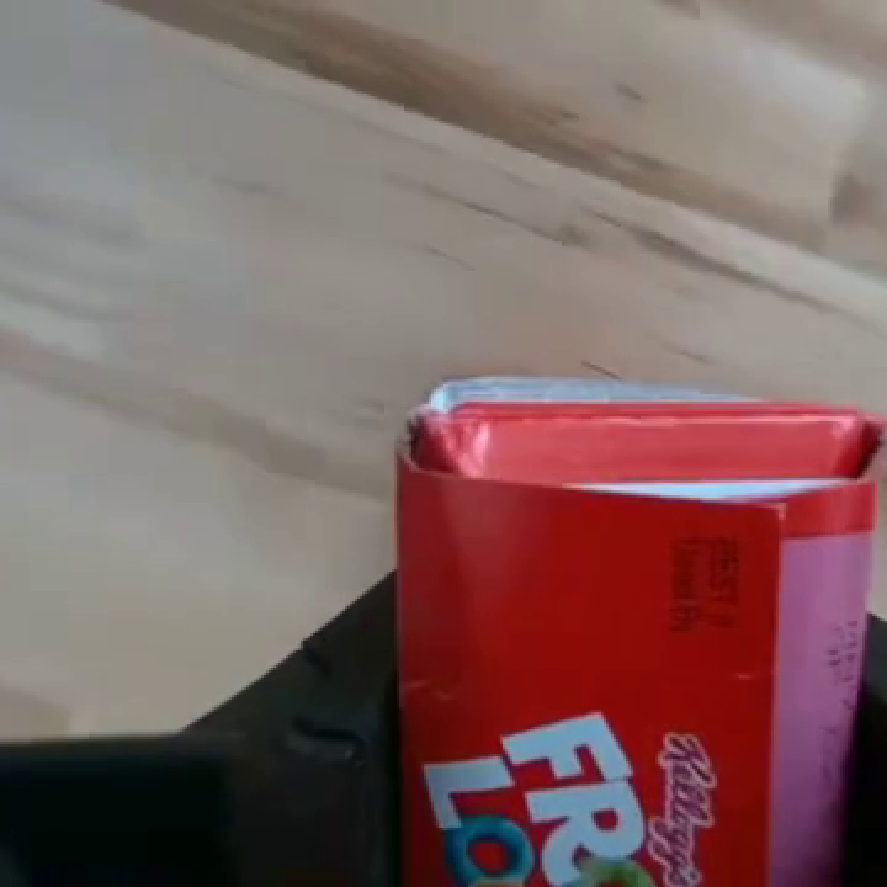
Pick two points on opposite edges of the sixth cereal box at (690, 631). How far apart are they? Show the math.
True span ≈ 3.9 cm
Endpoints: (397, 631), (866, 631)
Span in the image = 866 - 397 = 469 px
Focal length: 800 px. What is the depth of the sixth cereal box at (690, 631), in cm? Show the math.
Distance from the camera = focal length * true span / span in the image = 800 * 3.9 / 469 = 6.7 cm
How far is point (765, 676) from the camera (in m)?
0.062
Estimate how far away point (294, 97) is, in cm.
20.1
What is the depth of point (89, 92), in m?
0.202
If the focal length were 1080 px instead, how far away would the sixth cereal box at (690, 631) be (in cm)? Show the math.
Distance from the camera = focal length * true span / span in the image = 1080 * 3.9 / 469 = 9.0 cm
